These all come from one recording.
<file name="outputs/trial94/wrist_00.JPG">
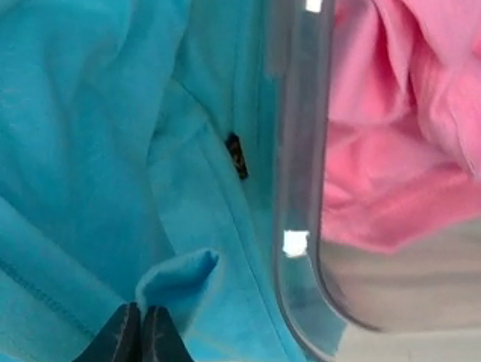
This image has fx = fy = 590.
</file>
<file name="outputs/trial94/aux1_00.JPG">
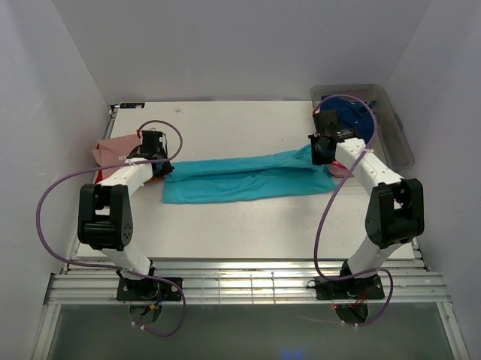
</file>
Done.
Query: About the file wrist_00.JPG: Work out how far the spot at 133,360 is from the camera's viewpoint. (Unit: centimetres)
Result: 12.0 cm
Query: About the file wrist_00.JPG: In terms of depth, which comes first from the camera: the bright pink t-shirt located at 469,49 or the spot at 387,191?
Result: The bright pink t-shirt located at 469,49
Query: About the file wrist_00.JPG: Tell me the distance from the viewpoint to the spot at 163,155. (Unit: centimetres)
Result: 22.5 cm
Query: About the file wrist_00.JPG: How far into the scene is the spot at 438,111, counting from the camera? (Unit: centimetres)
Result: 20.9 cm
